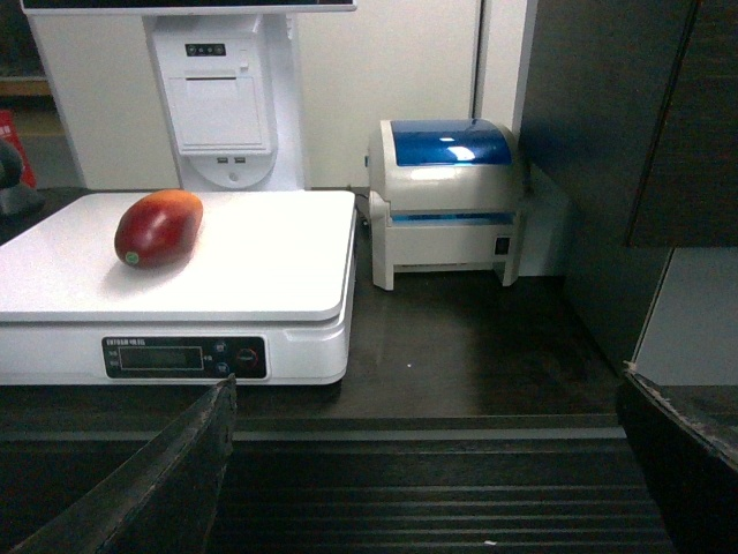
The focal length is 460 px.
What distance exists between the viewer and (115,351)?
0.364 m

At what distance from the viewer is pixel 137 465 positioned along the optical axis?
0.244ft

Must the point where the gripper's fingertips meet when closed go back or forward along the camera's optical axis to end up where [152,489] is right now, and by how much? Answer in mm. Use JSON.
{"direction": "back", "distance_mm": 32}

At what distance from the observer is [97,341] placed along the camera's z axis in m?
0.363

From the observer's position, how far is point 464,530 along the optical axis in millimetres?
444

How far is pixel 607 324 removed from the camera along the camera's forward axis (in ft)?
1.431

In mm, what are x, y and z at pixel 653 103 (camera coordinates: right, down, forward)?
(152, -101, 254)

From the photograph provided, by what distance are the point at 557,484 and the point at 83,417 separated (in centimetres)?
40.9

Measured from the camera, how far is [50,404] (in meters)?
0.389

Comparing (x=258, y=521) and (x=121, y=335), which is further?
(x=258, y=521)

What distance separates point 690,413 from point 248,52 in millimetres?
590

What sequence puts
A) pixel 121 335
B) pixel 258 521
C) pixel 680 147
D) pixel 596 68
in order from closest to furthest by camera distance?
pixel 680 147
pixel 596 68
pixel 121 335
pixel 258 521

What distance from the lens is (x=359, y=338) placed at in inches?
18.57

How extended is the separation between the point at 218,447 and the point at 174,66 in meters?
0.587

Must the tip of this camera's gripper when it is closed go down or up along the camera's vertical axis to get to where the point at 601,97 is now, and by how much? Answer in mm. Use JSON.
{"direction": "up", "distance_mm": 151}

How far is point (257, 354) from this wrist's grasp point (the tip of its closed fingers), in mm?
284

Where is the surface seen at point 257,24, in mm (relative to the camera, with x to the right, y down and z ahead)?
(-139, -310, 546)

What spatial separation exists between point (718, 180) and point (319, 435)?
1.071ft

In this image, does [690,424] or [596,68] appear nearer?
[690,424]

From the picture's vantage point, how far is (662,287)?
342 mm

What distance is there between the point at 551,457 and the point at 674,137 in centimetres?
27.5

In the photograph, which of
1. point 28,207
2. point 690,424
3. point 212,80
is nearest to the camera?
point 690,424

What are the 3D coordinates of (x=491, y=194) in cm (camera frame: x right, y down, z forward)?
(12.2, -9.9, 49.3)

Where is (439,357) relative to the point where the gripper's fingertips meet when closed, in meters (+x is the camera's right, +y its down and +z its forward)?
(0.052, 0.044, 0.343)

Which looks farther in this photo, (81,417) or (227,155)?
(227,155)

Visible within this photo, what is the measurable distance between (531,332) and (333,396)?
21.5cm

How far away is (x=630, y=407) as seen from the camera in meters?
0.093
